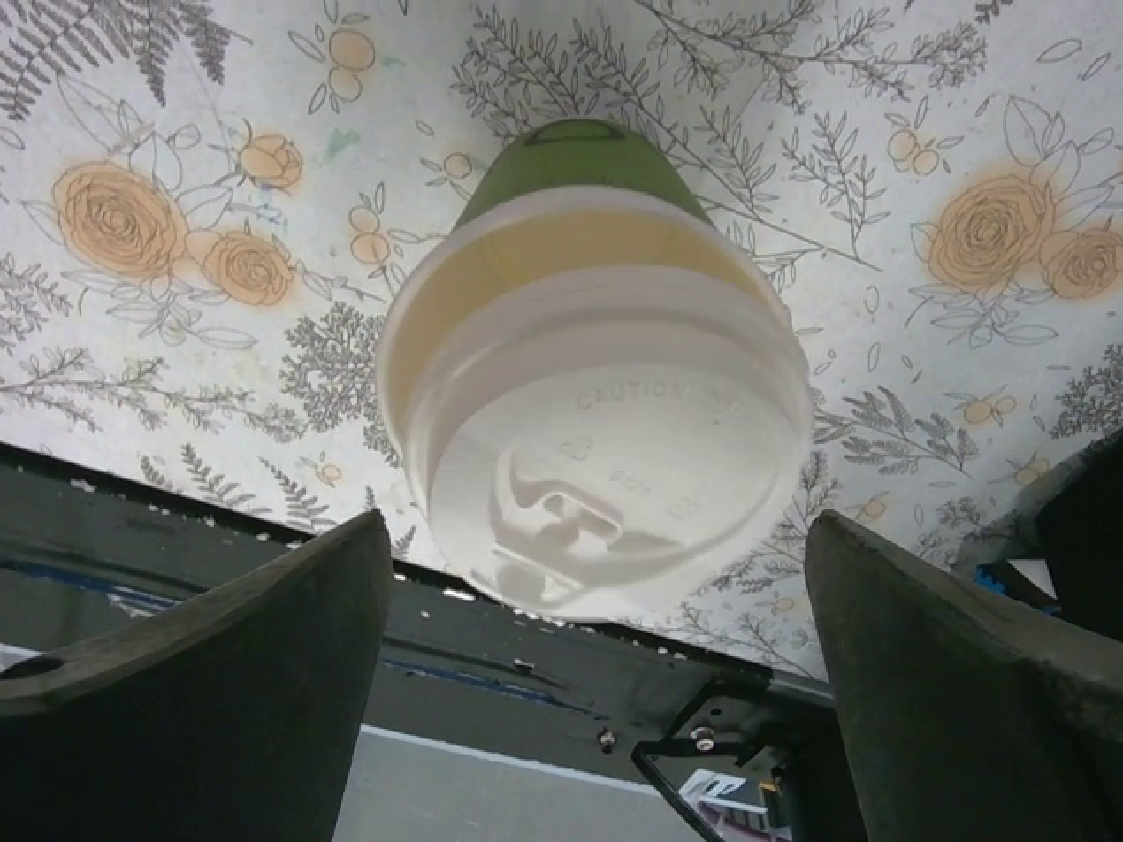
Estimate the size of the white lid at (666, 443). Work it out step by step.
Physical size ~ 8.1 cm
Endpoints: (405, 443), (809, 443)
Apparent size = 809 - 405 = 404 px
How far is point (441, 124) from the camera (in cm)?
23.3
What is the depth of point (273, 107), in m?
0.228
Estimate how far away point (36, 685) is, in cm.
6.8
